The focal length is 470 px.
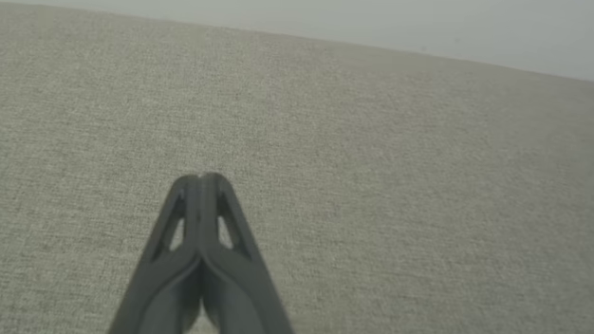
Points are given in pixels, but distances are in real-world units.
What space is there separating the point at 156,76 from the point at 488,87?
0.971ft

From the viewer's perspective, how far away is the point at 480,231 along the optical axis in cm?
28.2

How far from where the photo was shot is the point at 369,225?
26.6 centimetres

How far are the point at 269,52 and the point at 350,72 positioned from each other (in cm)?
7.6

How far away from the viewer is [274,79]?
381 mm

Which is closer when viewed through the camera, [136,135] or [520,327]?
[520,327]

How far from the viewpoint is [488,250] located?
0.272 m

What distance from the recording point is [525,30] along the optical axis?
70.4cm

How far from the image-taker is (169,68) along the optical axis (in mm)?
362

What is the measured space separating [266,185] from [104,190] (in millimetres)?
91

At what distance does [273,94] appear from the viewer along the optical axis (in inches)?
14.04

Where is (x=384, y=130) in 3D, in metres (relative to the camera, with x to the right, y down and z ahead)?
(0.061, -0.026, 0.345)

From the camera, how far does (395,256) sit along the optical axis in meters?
0.253

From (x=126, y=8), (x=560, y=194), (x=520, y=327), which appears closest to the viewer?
(x=520, y=327)

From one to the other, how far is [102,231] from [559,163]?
1.026ft

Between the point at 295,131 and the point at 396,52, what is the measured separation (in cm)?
21.2

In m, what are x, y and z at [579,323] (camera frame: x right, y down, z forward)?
(0.137, 0.076, 0.250)

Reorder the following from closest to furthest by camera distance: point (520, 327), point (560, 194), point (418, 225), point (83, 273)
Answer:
point (83, 273) → point (520, 327) → point (418, 225) → point (560, 194)

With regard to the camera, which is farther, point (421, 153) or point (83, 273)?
point (421, 153)

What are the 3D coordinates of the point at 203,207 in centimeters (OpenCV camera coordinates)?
(-1.9, 0.8, 9.4)

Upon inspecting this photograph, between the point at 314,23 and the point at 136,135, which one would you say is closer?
the point at 136,135

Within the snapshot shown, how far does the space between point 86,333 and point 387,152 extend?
0.715 ft

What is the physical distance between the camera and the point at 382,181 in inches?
11.69
